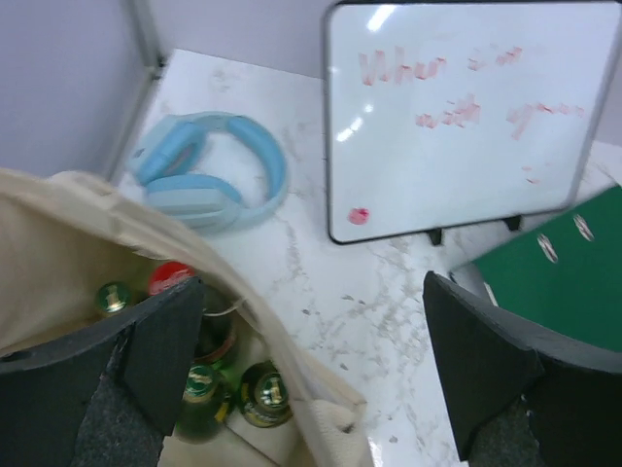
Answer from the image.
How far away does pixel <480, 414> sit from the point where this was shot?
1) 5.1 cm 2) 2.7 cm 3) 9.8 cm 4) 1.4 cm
3
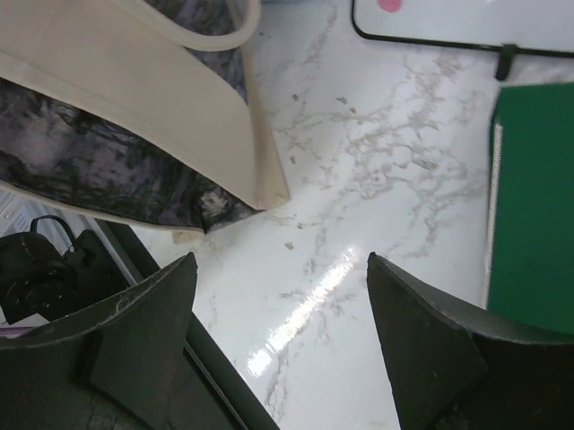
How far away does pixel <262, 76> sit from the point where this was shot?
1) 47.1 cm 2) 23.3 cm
1
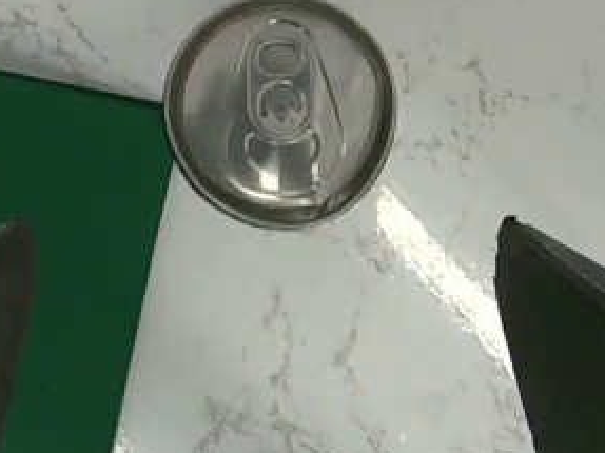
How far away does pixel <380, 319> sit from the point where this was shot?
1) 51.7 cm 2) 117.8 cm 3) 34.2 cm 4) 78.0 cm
3
